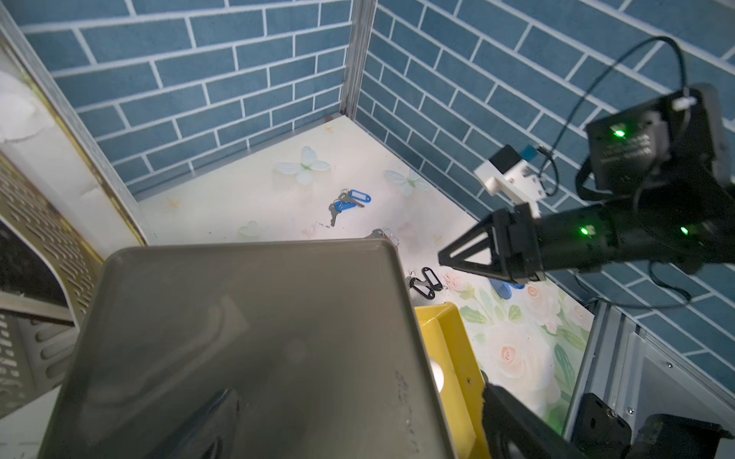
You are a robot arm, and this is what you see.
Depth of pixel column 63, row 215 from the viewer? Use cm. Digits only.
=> 19.8
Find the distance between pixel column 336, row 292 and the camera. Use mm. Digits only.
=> 188
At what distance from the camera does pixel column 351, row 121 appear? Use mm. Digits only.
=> 664
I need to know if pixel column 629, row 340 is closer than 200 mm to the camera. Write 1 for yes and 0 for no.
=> 0
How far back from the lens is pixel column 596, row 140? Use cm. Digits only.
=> 21.6
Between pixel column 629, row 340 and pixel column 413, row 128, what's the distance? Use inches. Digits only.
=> 23.7
